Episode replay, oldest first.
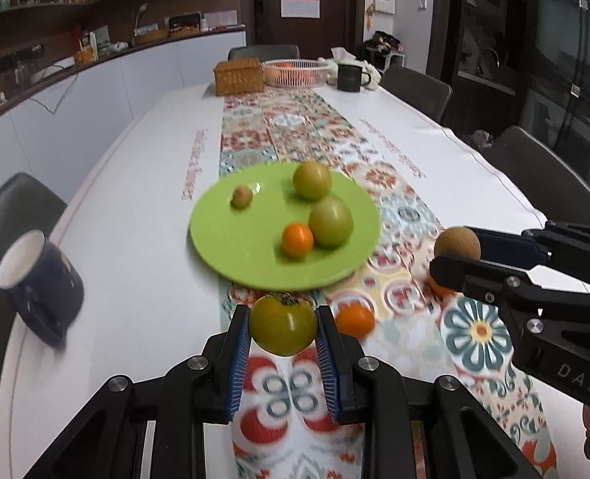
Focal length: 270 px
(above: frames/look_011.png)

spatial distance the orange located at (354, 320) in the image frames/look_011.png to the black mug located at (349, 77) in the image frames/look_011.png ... 0.837 meters
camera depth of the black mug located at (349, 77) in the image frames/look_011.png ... 0.769 meters
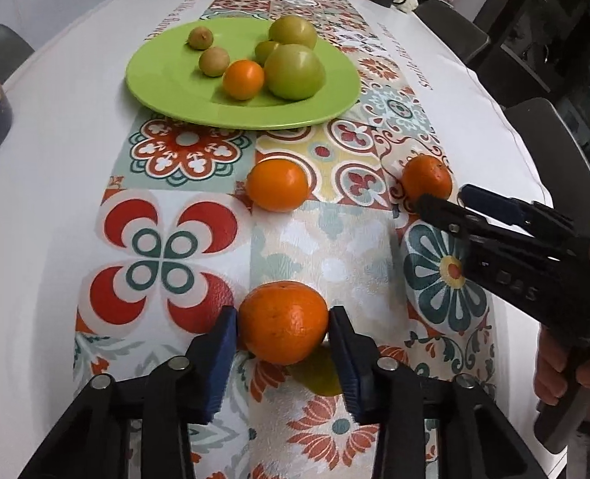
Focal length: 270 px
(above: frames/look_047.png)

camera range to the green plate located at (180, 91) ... 0.179 meters
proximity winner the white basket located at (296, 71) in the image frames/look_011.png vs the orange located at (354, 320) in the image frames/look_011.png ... the orange
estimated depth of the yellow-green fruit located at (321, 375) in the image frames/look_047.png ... 0.109 meters
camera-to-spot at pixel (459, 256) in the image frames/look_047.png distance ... 0.187 meters
